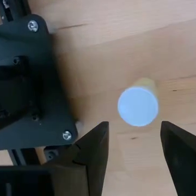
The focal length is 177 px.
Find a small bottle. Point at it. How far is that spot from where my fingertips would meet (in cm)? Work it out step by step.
Where the fingertips would meet: pixel (133, 130), depth ≈ 11.0 cm
Small bottle: pixel (138, 104), depth ≈ 11.0 cm
Forward = object depth - fingertip depth = 11.0 - 11.0 = 0.0 cm
Right of the fingertips ≈ 0.3 cm
Down from the fingertips ≈ -1.6 cm
Distance = √(forward² + right² + down²) = √(0.0² + 0.3² + (-1.6)²) = 1.6 cm
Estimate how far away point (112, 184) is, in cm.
21.3
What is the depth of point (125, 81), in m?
0.175
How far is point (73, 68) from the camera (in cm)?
18.4
